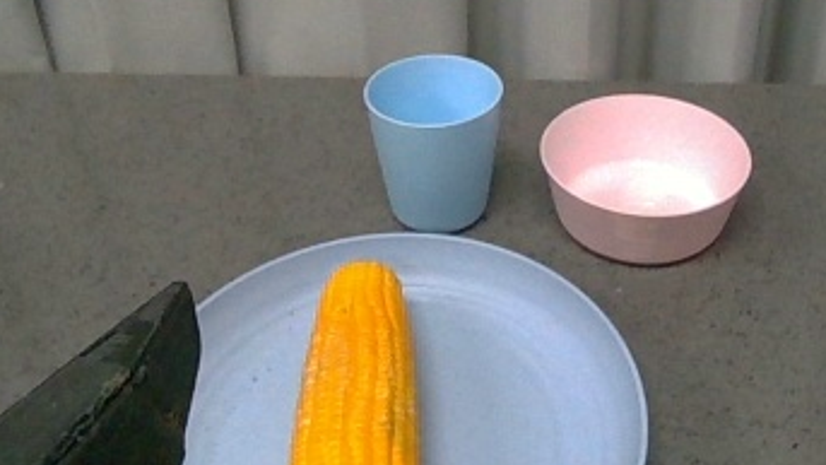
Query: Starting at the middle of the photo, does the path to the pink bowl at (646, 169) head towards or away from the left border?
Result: away from
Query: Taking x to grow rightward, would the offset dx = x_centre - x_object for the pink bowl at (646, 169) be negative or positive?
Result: negative
